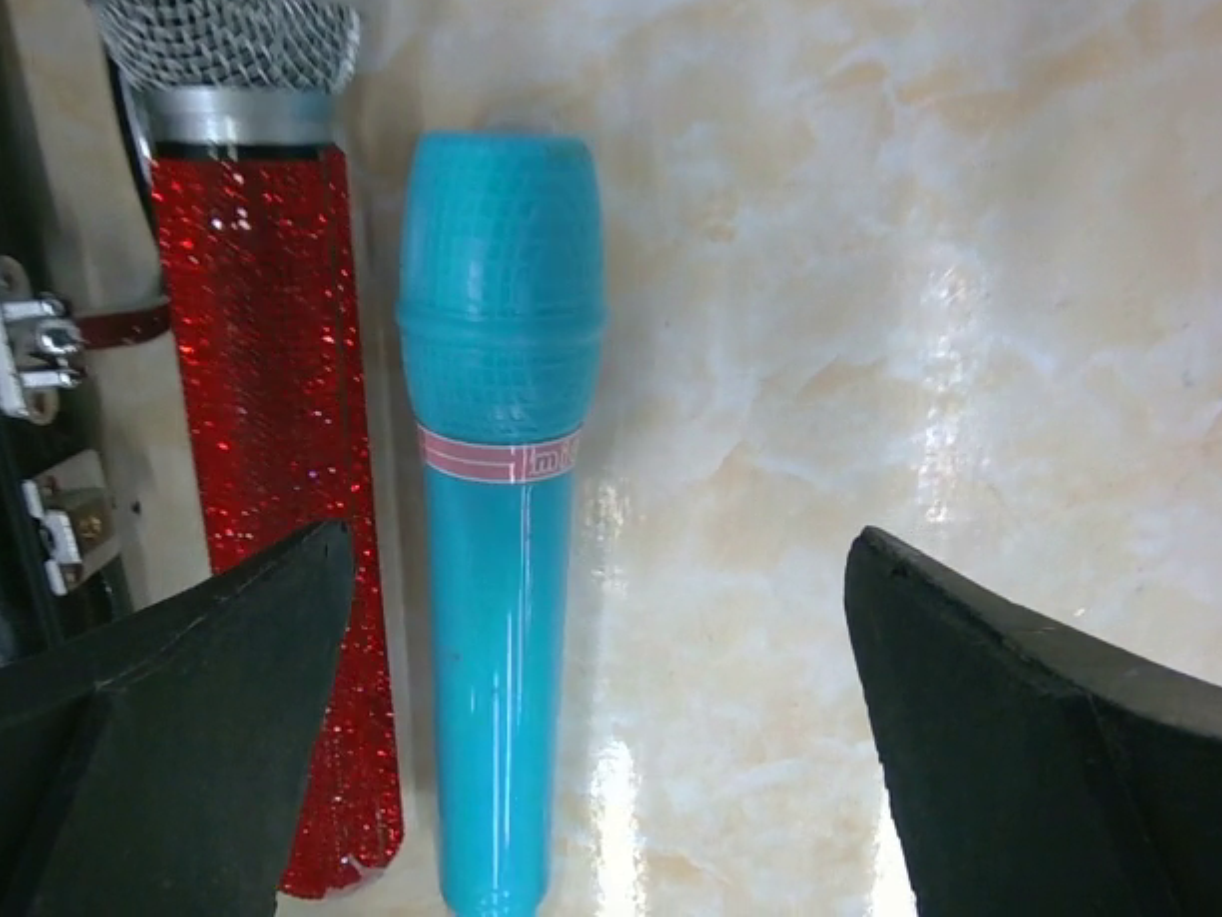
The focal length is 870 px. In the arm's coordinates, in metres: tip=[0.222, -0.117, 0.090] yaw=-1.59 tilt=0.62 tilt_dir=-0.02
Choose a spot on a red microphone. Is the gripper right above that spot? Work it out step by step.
Red microphone: at (230, 32)
Where the gripper would land: (589, 441)
Offset right in the picture: about -0.063 m
Offset up in the picture: about 0.088 m
Picture right, in the arm's axes = (cos(yaw), sin(yaw)) = (cos(-1.59), sin(-1.59)) = (-0.019, -1.000)
Picture up, in the arm's axes = (-sin(yaw), cos(yaw)) = (1.000, -0.019)
Move = offset right * picture right + offset up * picture up = -0.063 * (-0.019, -1.000) + 0.088 * (1.000, -0.019) = (0.089, 0.061) m
Goal = tip + move = (0.222, -0.117) + (0.089, 0.061) = (0.311, -0.056) m
Length of the move = sqrt(0.089^2 + 0.061^2) = 0.108 m
Lined up (within 0.02 m)? 0.108 >= 0.02, so no
